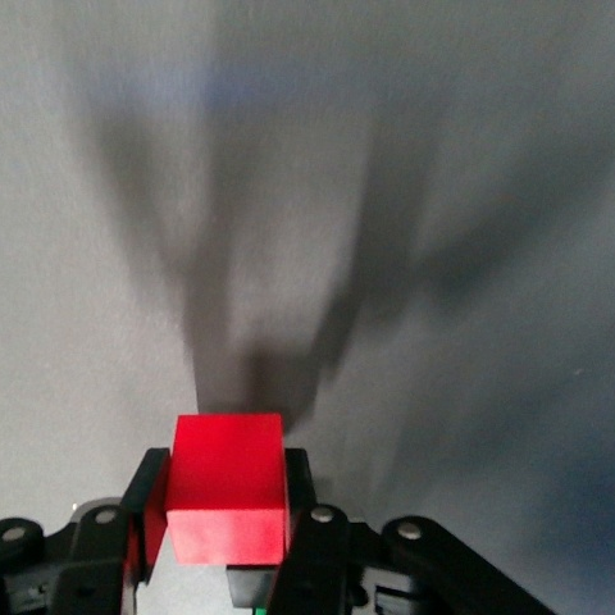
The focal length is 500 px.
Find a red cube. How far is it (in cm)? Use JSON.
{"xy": [226, 484], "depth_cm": 13.9}
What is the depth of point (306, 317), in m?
0.156
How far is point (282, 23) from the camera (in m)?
0.110
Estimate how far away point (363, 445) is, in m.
0.189
